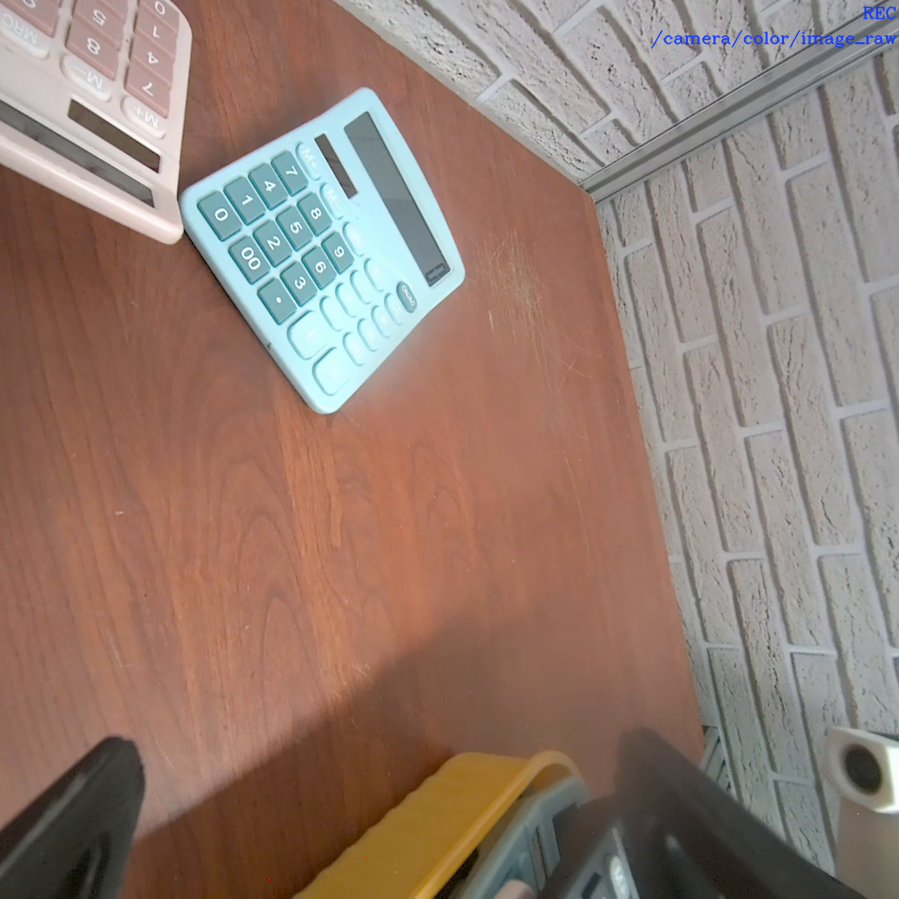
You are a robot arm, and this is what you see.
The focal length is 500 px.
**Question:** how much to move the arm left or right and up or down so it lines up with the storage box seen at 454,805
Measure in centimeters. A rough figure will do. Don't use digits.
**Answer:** right: three centimetres and down: sixteen centimetres

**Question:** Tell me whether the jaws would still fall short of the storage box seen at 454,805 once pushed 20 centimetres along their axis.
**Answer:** no

